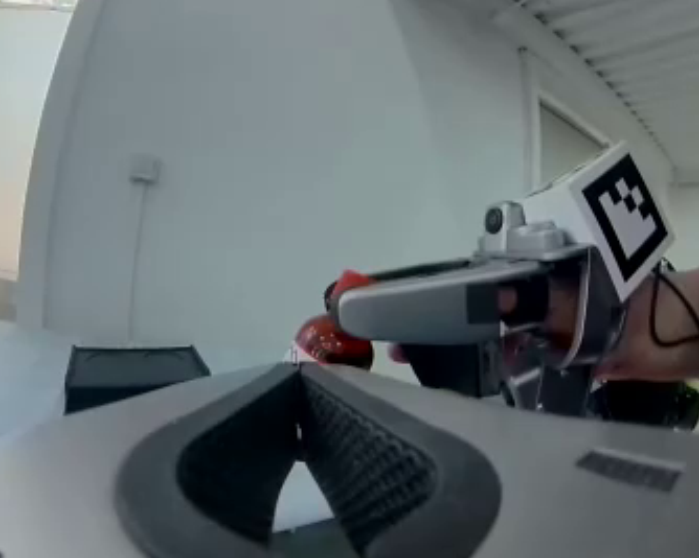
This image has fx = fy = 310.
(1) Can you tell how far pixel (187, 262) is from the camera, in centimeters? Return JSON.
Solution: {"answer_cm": 95.8}
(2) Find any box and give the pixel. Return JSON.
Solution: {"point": [134, 373]}
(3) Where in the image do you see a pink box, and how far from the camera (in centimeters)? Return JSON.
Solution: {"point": null, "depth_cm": null}
